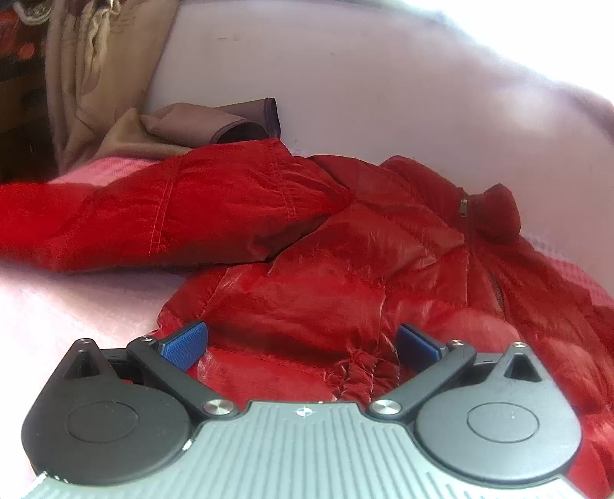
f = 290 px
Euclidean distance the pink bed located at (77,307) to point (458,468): 9 inches.
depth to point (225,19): 18 inches.
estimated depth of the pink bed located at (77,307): 6 inches.
